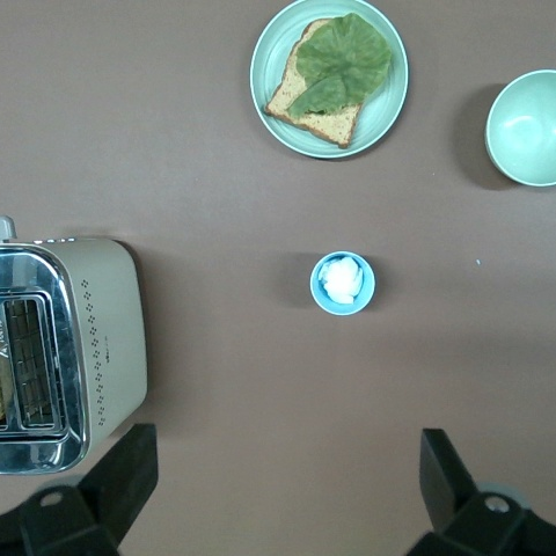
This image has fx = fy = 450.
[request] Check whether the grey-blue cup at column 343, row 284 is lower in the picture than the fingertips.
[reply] no
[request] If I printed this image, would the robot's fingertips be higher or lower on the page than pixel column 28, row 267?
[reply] lower
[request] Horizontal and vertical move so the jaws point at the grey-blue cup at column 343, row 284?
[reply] 0.043 meters right, 0.023 meters up
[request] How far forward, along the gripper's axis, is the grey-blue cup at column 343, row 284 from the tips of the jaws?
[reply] 0.428 meters
